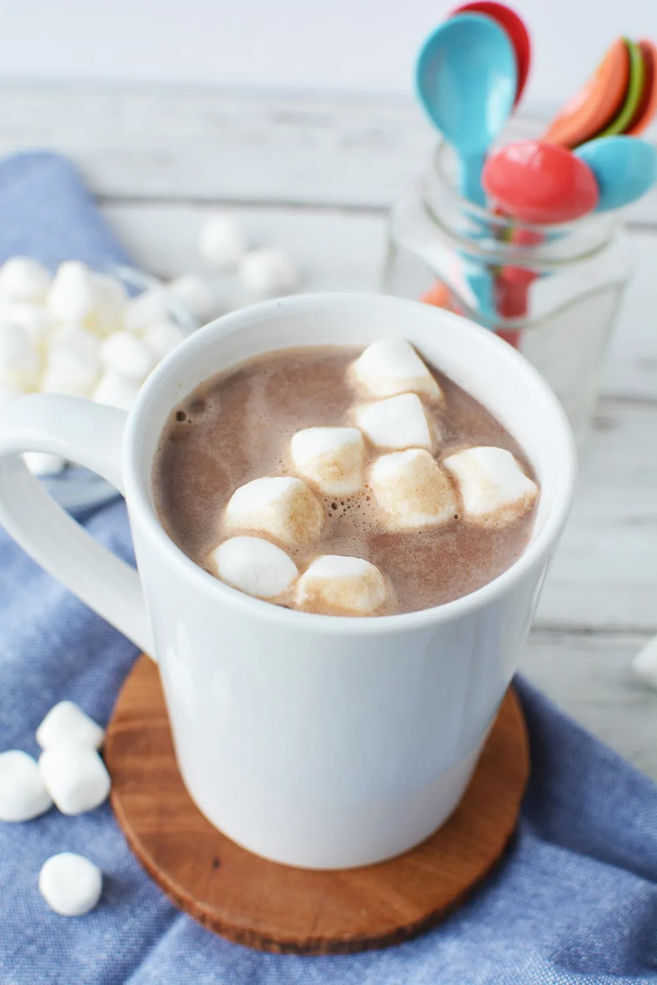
1. Pick the nearer of the round wooden coaster at x=291, y=890 and the glass jar at x=513, y=279.
(A) the glass jar
(B) the round wooden coaster
B
2. how far is the glass jar at x=513, y=279 from the round wooden coaster at x=291, y=890 in real life
(A) 20 cm
(B) 32 cm
A
3. Which of these is closer to the viewer: the spot at x=433, y=729 or the red measuring spoon at x=540, y=182?
(A) the spot at x=433, y=729
(B) the red measuring spoon at x=540, y=182
A
4. Given the orange measuring spoon at x=593, y=100 and the spot at x=375, y=772, return the one closer to the camera.
(A) the orange measuring spoon at x=593, y=100
(B) the spot at x=375, y=772
B
